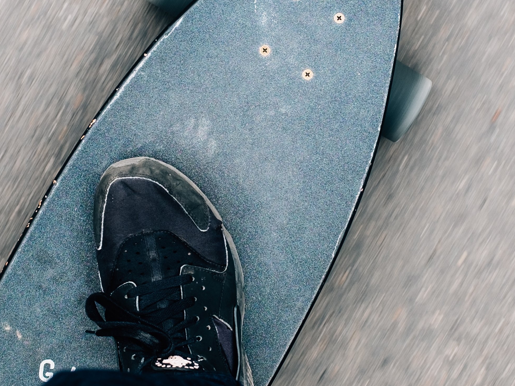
The black sneaker at (166, 275) has a depth from the camera of 683 millimetres.
In reality, the black sneaker at (166, 275) is 125 millimetres wide.
